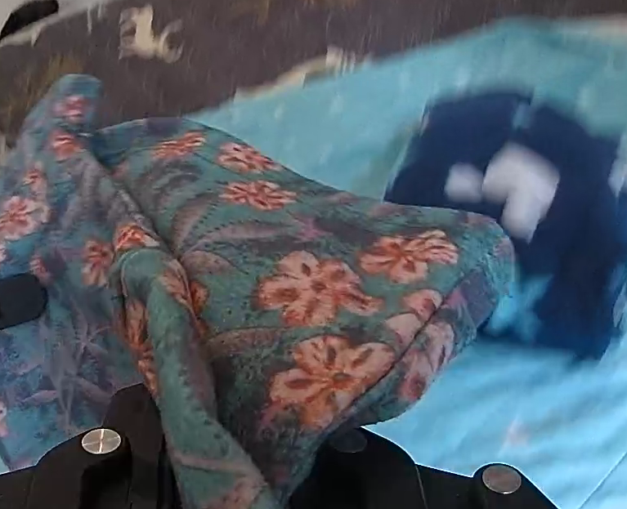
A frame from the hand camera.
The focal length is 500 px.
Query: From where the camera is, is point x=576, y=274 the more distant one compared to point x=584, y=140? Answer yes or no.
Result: no
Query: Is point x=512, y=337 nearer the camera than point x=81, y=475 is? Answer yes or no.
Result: no
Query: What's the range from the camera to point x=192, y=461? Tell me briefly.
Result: Depth: 7.6 cm.
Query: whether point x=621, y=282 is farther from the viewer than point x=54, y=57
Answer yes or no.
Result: no
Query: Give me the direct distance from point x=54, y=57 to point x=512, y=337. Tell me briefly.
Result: Around 145.2 cm, point to point.
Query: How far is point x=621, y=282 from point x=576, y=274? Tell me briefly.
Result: About 3.3 cm.
